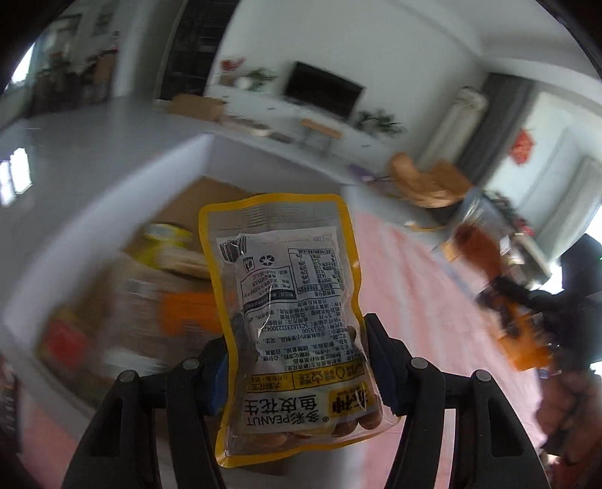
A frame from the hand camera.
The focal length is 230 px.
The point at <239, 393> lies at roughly 8 cm from the camera.
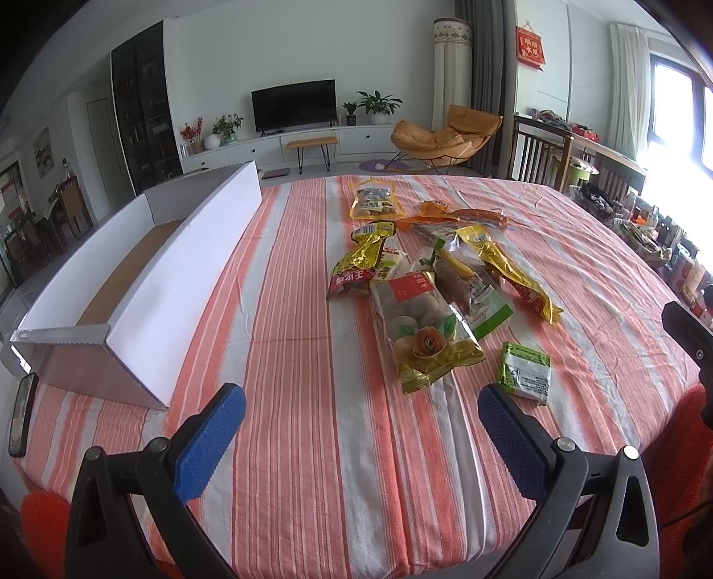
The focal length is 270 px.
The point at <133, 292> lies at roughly 17 cm from the camera.
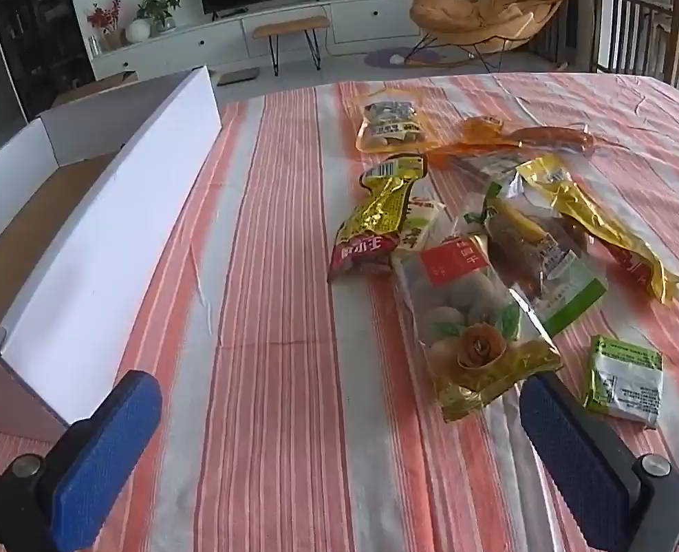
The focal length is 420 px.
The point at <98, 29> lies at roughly 232 cm from the camera.
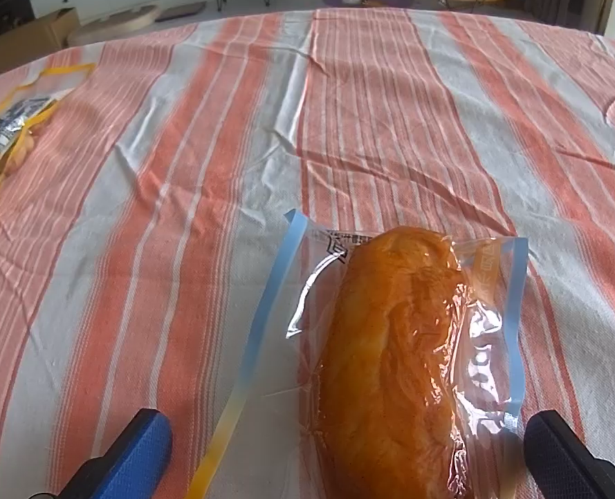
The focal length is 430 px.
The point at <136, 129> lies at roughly 22 cm from the camera.
